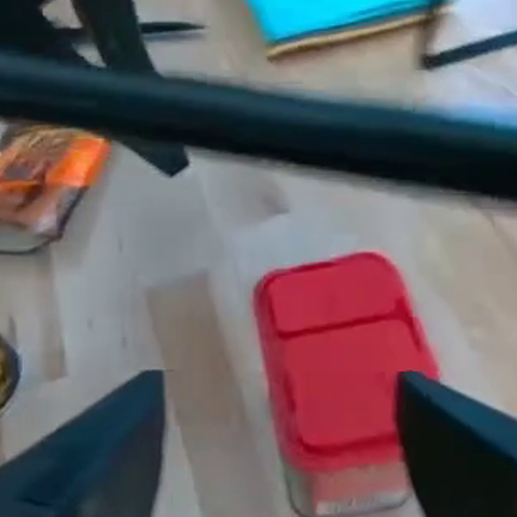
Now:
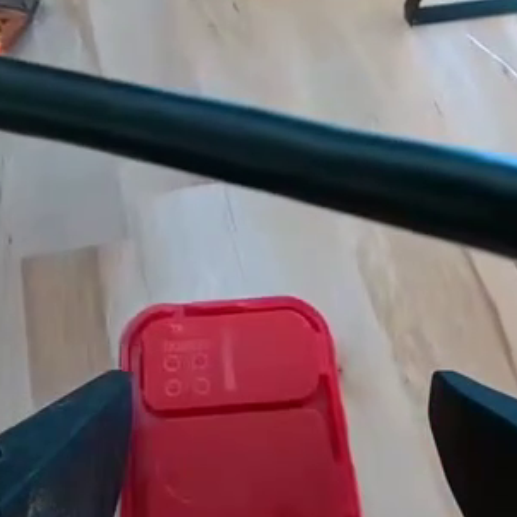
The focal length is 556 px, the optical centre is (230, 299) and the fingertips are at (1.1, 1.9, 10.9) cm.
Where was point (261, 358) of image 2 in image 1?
[352, 291]
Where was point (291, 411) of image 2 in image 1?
[379, 322]
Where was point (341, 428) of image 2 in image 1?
[420, 331]
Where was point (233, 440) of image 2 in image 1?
[340, 344]
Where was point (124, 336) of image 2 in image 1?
[251, 292]
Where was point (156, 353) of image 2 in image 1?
[279, 299]
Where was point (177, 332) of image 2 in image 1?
[291, 284]
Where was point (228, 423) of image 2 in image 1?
[334, 335]
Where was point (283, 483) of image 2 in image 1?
[380, 366]
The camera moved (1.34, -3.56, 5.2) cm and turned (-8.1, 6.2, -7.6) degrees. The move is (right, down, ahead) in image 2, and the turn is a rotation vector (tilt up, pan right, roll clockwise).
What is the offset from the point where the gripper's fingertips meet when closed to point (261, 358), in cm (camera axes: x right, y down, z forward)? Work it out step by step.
Match in image 1: (352, 291)
Lens distortion: small
Without the rotation = (352, 291) rotated by (8.1, -6.2, 7.6) degrees = (296, 225)
Disparity in y = 225 - 358 = -133 px
Pixels from centre = 225 - 299 = -74 px
Depth = (focal length * move down - pixels from centre * move ahead) / disparity = (556 * (-3.56) - (-74) * 5.2) / (-133) = (-1979.36 - (-384.8)) / (-133) = -1594.56 / (-133) = 12.0 cm
Right of the camera = (x - centre x) * depth / focal length = (261 - 230) * 12.0 / 556 = 0.7 cm
Down from the camera = (y - centre y) * depth / focal length = (358 - 299) * 12.0 / 556 = 1.3 cm
Offset = (right, down, depth) - fingertips = (0.7, 1.3, 12.0) - (1.1, 1.9, 10.9) = (-0.4, -0.6, 1.1) cm
If I closed now, would that point be between the fingertips? maybe
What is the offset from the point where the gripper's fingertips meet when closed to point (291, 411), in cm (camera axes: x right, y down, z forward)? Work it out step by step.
Match in image 1: (379, 322)
Lens distortion: small
Without the rotation = (379, 322) rotated by (8.1, -6.2, 7.6) degrees = (317, 259)
Disparity in y = 259 - 411 = -152 px
Pixels from centre = 259 - 299 = -40 px
Depth = (focal length * move down - pixels from centre * move ahead) / disparity = (556 * (-3.56) - (-40) * 5.2) / (-152) = (-1979.36 - (-208)) / (-152) = -1771.36 / (-152) = 11.7 cm
Right of the camera = (x - centre x) * depth / focal length = (291 - 230) * 11.7 / 556 = 1.3 cm
Down from the camera = (y - centre y) * depth / focal length = (411 - 299) * 11.7 / 556 = 2.4 cm
Offset = (right, down, depth) - fingertips = (1.3, 2.4, 11.7) - (1.1, 1.9, 10.9) = (0.2, 0.5, 0.8) cm
If I closed now, would that point be between the fingertips? yes
